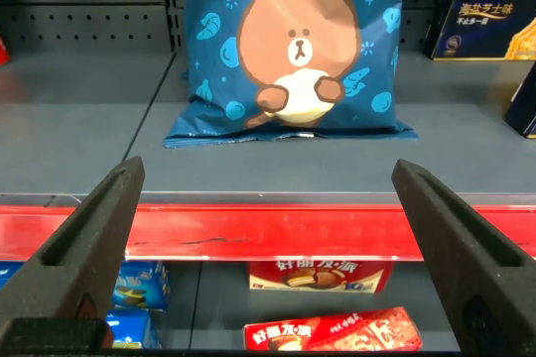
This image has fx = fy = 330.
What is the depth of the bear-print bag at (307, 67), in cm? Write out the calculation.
Real size ≈ 17.2 cm
Edges: (189, 73), (396, 64)
Size in pixels = √((396 - 189)² + (73 - 64)²) = 207 px
Distance from the camera = focal length × real size / size in pixels = 330 × 17.2 / 207 = 27.4 cm
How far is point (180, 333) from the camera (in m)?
0.574
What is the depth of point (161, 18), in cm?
43.8
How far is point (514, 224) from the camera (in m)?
0.232
